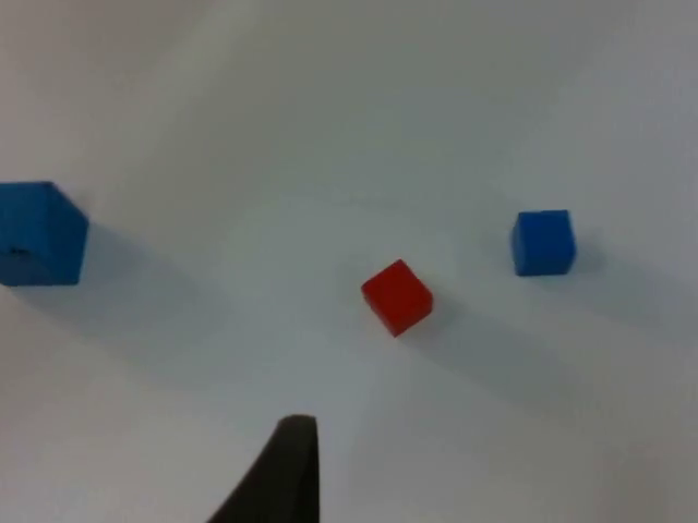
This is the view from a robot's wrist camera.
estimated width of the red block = 3.1 cm
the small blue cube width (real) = 3.6 cm
